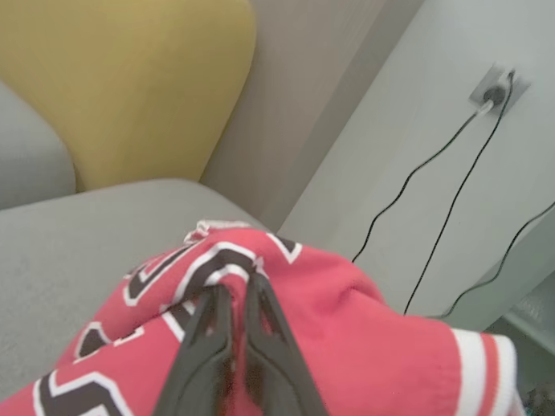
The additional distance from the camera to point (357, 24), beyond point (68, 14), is 0.108 meters.
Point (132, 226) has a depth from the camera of 0.501 meters.
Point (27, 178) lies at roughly 0.595 meters from the camera.
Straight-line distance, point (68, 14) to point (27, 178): 0.325 meters.
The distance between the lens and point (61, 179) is 0.657 meters.
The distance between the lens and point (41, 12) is 0.738 meters.
